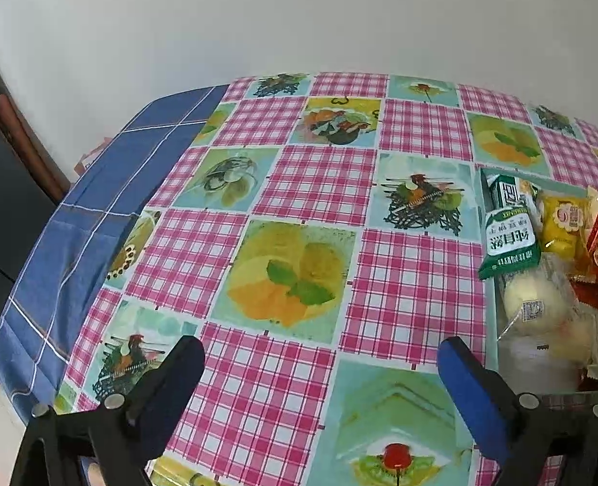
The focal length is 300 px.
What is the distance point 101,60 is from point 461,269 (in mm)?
947

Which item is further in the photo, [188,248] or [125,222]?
[125,222]

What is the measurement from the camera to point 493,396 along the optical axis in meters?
0.063

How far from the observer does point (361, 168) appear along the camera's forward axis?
34.0 centimetres

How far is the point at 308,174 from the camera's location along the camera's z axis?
351 millimetres

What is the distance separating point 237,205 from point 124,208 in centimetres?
19.8

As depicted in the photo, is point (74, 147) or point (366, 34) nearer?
point (366, 34)

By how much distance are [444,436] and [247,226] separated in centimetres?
27.2

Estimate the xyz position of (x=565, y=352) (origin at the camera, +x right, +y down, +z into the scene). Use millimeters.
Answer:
(209, 85, 151)

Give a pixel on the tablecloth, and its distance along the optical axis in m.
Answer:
(291,224), 0.308 m

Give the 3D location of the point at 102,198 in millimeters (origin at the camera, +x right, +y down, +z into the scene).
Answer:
(-338, -78, 426)

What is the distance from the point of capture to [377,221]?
29.2 cm

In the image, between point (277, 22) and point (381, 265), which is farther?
point (277, 22)

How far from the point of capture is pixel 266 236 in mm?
305

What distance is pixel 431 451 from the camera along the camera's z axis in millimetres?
156

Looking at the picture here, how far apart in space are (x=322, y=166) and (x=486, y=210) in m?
0.196

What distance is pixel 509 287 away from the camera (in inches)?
7.26

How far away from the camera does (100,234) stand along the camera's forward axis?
0.369m
